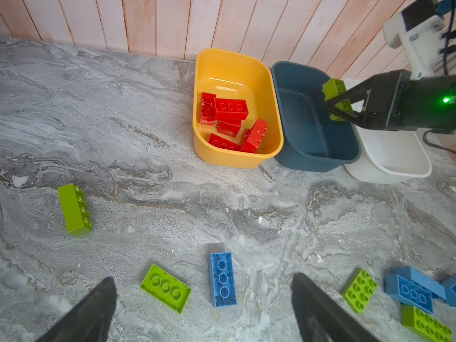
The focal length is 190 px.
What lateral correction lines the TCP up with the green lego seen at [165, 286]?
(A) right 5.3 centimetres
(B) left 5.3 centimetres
B
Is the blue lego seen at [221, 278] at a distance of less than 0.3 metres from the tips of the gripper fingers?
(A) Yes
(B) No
A
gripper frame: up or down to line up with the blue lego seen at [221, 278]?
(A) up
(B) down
B
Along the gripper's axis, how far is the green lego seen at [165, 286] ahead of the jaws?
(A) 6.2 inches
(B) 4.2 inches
B
